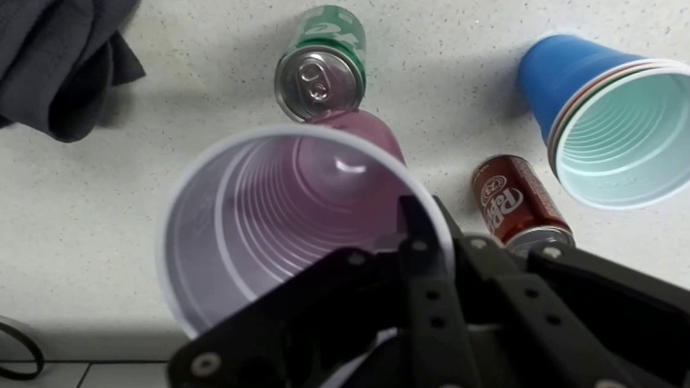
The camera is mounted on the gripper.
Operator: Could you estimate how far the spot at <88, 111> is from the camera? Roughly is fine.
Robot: Approx. 36 cm
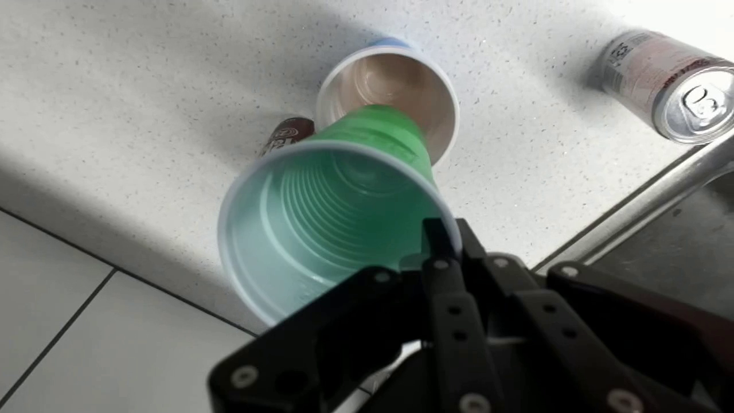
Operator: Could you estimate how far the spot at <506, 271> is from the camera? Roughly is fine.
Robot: Approx. 12 cm
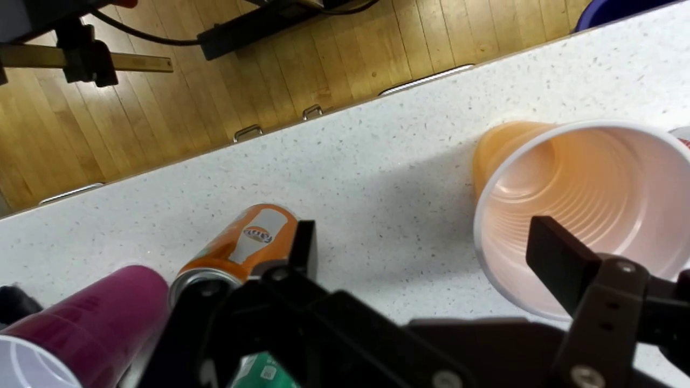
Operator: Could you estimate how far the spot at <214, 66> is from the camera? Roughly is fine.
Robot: Approx. 129 cm
